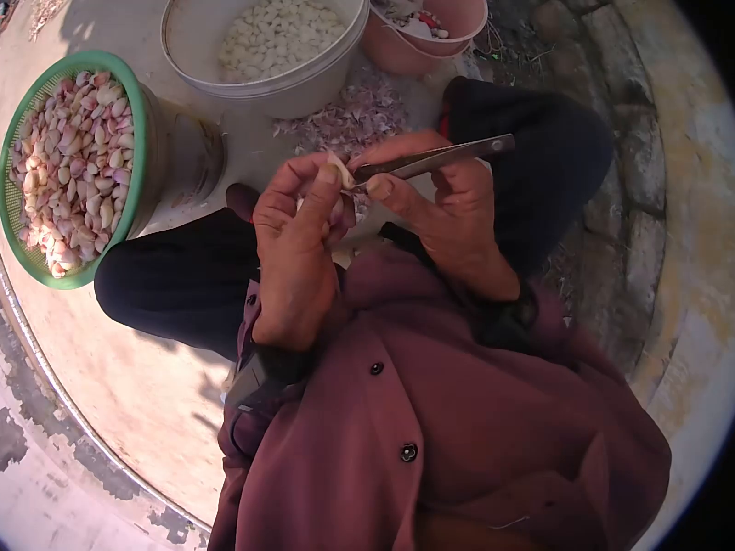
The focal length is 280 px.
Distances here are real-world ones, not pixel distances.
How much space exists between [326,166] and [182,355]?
94.8cm

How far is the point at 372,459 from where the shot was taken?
0.501ft

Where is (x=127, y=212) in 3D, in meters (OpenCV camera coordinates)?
(-0.295, -0.076, 0.249)

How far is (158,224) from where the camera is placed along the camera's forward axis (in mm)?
617

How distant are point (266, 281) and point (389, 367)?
116mm

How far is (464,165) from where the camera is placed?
0.160 m

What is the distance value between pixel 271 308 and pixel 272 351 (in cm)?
3.2

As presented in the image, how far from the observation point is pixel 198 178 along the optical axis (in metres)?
0.487

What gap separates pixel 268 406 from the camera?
24.0cm

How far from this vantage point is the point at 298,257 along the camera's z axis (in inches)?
7.17

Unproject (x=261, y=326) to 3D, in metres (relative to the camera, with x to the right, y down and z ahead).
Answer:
(-0.083, 0.041, 0.208)

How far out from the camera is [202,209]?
2.092 ft

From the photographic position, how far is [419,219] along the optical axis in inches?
7.14

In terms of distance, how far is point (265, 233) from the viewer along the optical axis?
19.5 cm

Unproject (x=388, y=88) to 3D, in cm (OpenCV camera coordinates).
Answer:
(6.5, -45.0, 57.6)
